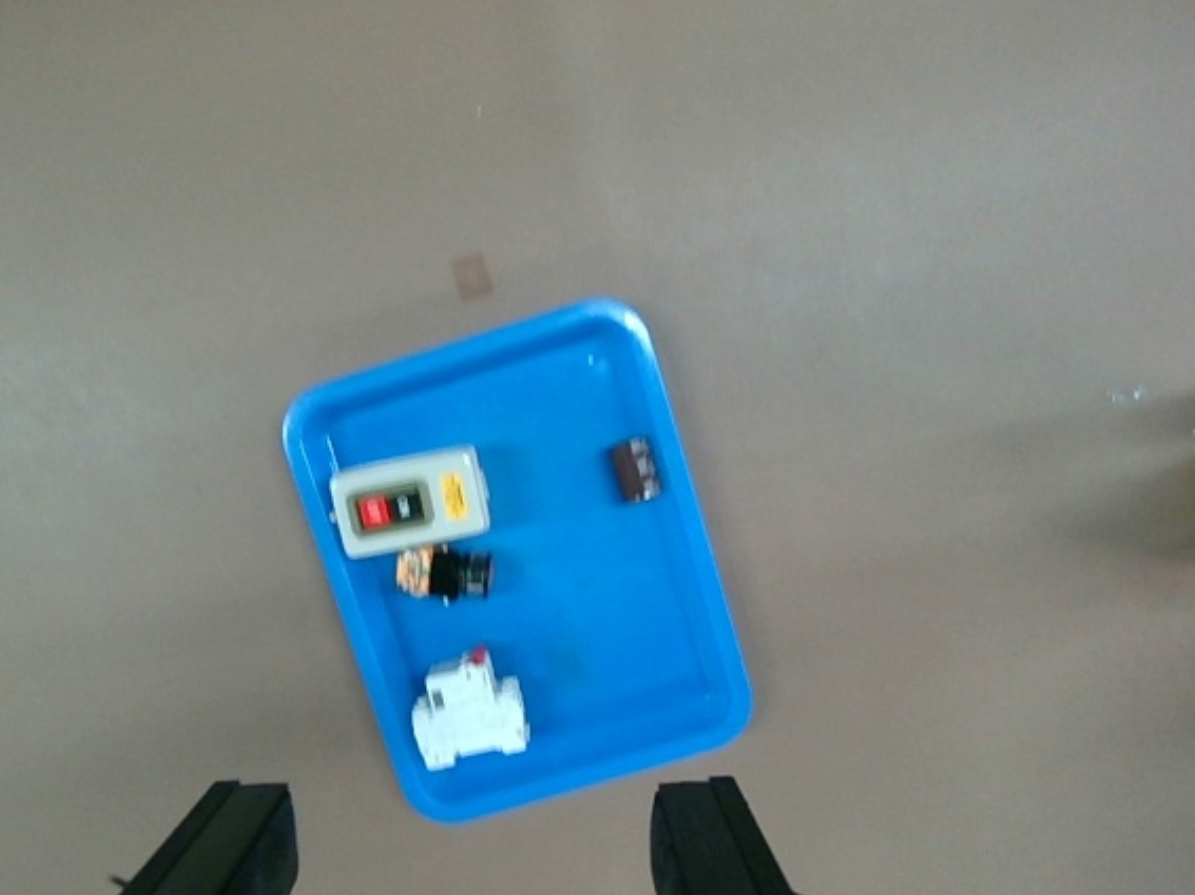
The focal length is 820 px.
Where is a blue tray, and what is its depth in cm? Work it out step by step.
Pixel: (607, 613)
Opposite edges: (452, 344), (584, 785)
Span in the image = sqrt((584 - 452)^2 + (785 - 344)^2) = 460 px
Actual span: about 33.0 cm
Distance from the camera = focal length * actual span / span in the image = 820 * 33.0 / 460 = 58.8 cm
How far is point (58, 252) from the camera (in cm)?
58.0
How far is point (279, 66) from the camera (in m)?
0.56
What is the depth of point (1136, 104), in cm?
55.9
